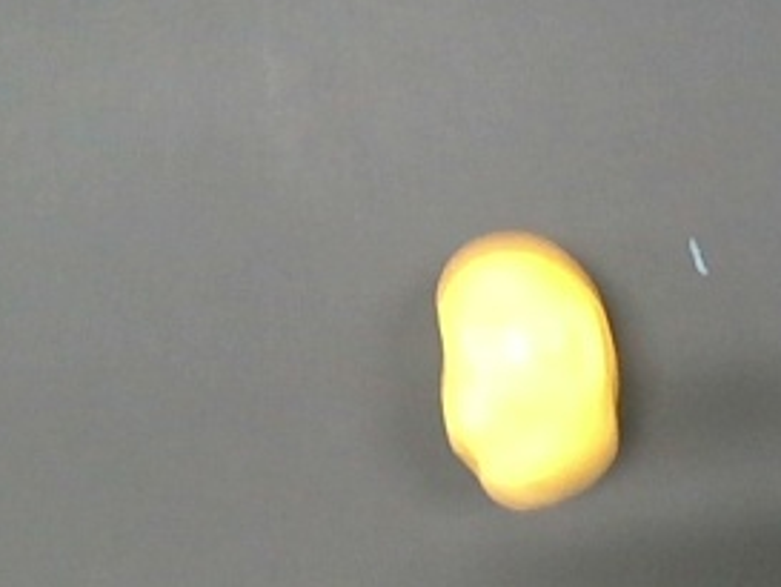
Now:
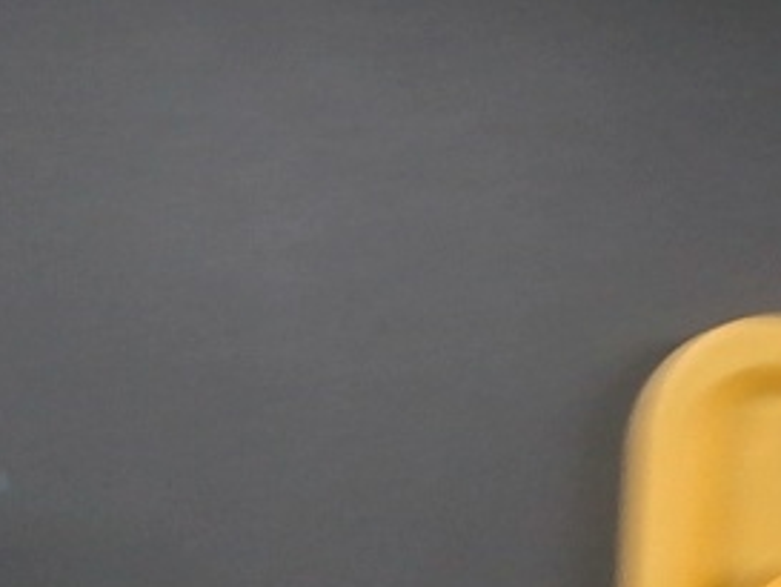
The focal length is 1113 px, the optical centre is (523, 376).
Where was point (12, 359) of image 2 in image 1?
[711, 144]
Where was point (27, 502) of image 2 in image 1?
[748, 270]
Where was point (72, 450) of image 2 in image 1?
out of view
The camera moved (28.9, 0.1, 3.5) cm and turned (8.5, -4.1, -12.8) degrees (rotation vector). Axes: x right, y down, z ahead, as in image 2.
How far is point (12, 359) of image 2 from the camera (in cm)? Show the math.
Match in image 1: (711, 144)
Lens distortion: small
Without the rotation = (711, 144) rotated by (-8.5, 4.1, 12.8) degrees = (818, 365)
Shift in x = 818 - 12 = 806 px
Pixels from centre = 818 - 523 = 295 px
Depth = (focal length * move right - pixels from centre * move ahead) / shift = (1113 * 28.9 - 295 * 3.5) / 806 = (32165.7 - 1032.5) / 806 = 31133.2 / 806 = 38.6 cm
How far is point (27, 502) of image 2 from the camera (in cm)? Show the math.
Match in image 1: (748, 270)
Lens distortion: small
Without the rotation = (748, 270) rotated by (-8.5, 4.1, 12.8) degrees = (832, 496)
Shift in x = 832 - 27 = 805 px
Pixels from centre = 832 - 523 = 309 px
Depth = (focal length * move right - pixels from centre * move ahead) / shift = (1113 * 28.9 - 309 * 3.5) / 805 = (32165.7 - 1081.5) / 805 = 31084.2 / 805 = 38.6 cm
